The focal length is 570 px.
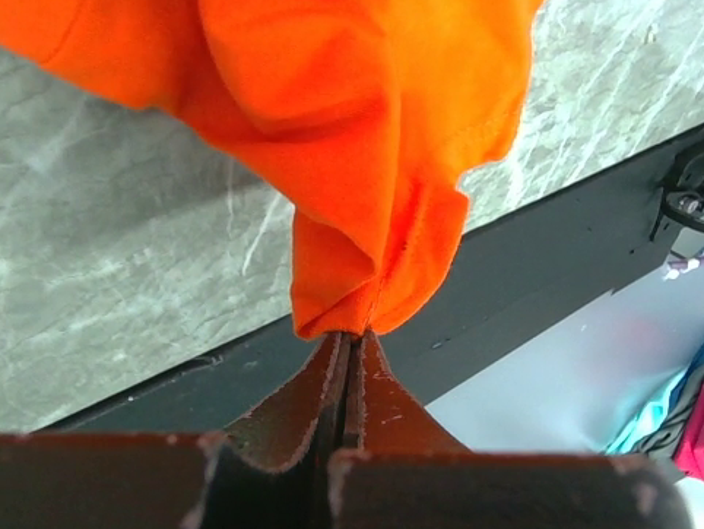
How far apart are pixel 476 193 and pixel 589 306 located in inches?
7.81

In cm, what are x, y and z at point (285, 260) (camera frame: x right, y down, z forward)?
(-2.4, -0.1, 21.3)

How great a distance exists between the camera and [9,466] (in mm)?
34

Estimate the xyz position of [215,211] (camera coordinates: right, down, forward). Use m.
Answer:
(-0.043, -0.017, 0.184)

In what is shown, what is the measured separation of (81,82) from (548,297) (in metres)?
0.298

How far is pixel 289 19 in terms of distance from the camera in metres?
0.127

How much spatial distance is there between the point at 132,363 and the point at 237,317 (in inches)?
1.56

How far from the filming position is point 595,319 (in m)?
0.427

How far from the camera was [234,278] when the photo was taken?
0.205 m

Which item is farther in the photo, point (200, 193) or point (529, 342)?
point (529, 342)

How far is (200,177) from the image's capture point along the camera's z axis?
0.571ft

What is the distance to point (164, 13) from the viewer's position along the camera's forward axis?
0.426ft

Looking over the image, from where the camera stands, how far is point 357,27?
133 mm

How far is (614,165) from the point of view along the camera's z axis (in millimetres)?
316

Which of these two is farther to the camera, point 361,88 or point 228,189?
point 228,189

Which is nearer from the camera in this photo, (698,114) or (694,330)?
(698,114)

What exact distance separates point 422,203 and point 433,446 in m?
0.098
